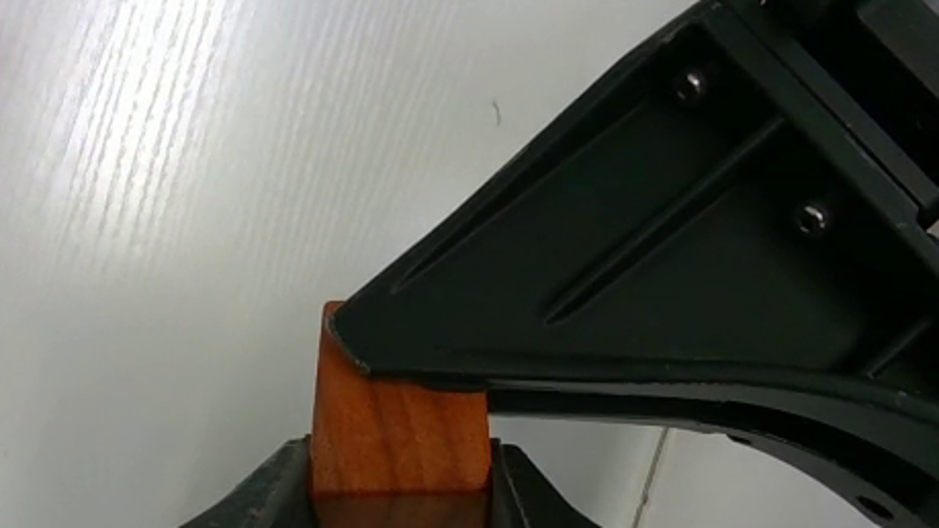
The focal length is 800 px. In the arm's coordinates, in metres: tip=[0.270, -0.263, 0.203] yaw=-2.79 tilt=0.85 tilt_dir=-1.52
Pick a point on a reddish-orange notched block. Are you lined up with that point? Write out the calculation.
Reddish-orange notched block: pixel (401, 451)
Where the gripper would land if lowered straight down: (403, 461)
Offset right in the image ≈ -0.005 m
Offset up in the image ≈ 0.005 m
Image right, in the arm's axes = (cos(yaw), sin(yaw)) = (cos(-2.79), sin(-2.79)) = (-0.939, -0.344)
Image up, in the arm's axes = (-sin(yaw), cos(yaw)) = (0.344, -0.939)
Move = offset right × image right + offset up × image up = -0.005 × (-0.939, -0.344) + 0.005 × (0.344, -0.939) = (0.006, -0.003) m
Goal = tip + move = (0.270, -0.263) + (0.006, -0.003) = (0.276, -0.266) m
Length of the move = √(0.006² + (-0.003)²) = 0.007 m
Lined up (within 0.02 m)? 0.007 < 0.02, so yes
